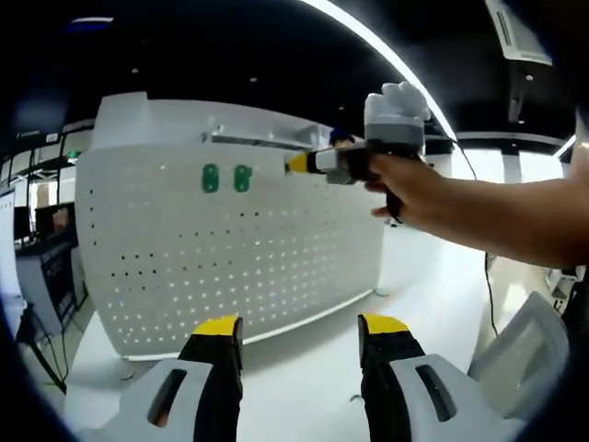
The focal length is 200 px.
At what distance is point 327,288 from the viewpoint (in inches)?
17.41

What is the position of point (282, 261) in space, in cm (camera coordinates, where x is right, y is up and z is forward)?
(-2.9, -6.7, 36.4)

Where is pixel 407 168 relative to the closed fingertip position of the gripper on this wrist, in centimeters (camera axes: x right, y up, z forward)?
(10.6, 10.4, 3.4)

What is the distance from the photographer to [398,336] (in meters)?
0.073

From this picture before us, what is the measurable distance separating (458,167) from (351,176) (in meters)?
5.651

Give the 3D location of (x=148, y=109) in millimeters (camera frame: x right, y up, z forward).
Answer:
(-2099, 1636, 1780)

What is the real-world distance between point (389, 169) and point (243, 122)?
121.23 inches

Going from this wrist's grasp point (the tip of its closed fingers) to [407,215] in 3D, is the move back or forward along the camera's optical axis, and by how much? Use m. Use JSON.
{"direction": "forward", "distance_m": 0.054}

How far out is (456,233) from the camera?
13.9cm

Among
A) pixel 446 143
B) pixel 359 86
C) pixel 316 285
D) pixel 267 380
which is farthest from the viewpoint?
pixel 446 143

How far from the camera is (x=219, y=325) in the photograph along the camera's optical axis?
87mm

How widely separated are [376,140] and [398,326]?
0.166m

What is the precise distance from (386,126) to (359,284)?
17.67 inches

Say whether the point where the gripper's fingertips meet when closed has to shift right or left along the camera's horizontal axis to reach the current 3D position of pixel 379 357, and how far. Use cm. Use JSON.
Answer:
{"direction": "right", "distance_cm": 3.6}

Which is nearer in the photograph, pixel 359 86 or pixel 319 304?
pixel 319 304

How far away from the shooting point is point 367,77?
2148 millimetres

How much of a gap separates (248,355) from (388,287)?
481mm

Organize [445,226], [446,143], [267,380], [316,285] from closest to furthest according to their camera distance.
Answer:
[445,226], [267,380], [316,285], [446,143]

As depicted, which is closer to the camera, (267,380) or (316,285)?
(267,380)

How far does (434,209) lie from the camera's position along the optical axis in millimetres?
147

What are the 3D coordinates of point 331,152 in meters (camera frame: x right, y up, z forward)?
(0.037, 0.079, 0.201)

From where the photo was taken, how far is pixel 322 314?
44.5 centimetres

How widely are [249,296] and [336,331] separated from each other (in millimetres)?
206

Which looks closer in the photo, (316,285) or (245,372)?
(245,372)

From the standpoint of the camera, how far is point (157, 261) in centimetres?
23.9

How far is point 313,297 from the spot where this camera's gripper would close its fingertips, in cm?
32.1

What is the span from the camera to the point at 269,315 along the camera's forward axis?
1.185 ft
